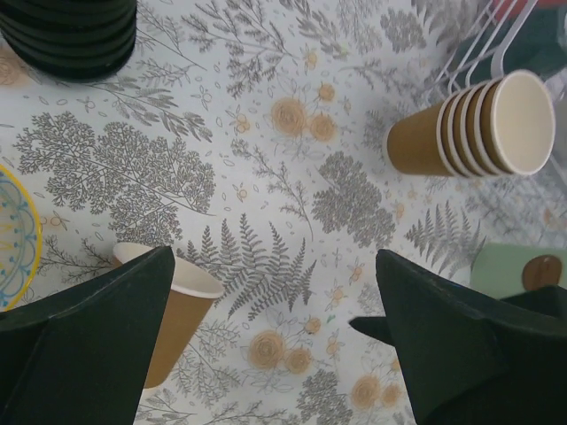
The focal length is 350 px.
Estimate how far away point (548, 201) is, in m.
0.563
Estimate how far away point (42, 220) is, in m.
0.266
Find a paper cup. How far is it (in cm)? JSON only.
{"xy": [516, 110], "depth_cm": 29.0}
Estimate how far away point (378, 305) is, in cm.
41.2
